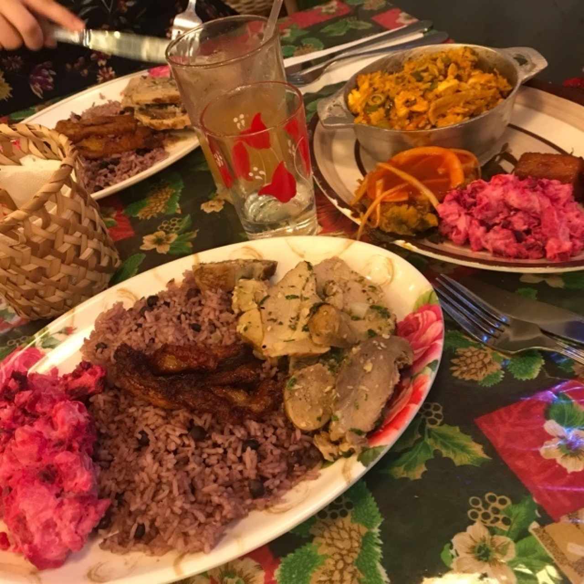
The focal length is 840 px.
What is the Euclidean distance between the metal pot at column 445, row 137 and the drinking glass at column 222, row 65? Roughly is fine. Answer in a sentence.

It comes to 6 inches.

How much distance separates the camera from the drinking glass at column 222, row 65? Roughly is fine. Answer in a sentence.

Its depth is about 22 inches.

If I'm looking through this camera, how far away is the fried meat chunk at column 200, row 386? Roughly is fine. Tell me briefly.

Maybe 19 inches.

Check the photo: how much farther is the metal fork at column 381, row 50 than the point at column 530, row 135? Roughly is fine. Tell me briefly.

5 inches behind.

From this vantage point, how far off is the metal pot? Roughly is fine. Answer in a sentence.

The metal pot sits about 23 inches away.

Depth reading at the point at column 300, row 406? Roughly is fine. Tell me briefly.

Around 18 inches.

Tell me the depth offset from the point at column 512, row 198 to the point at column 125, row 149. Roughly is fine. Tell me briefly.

by 6 inches

